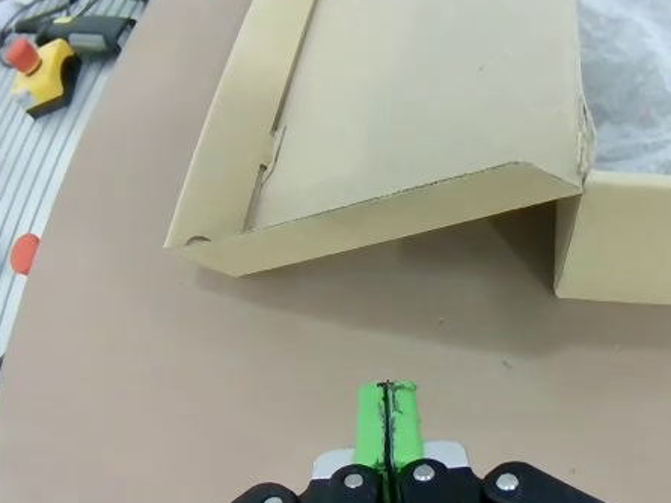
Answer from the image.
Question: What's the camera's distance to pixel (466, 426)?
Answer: Approximately 24.8 cm

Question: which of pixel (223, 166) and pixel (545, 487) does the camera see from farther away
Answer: Pixel (223, 166)

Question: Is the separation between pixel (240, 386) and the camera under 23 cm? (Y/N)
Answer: N

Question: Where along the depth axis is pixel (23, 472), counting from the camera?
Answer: Approximately 30.8 cm

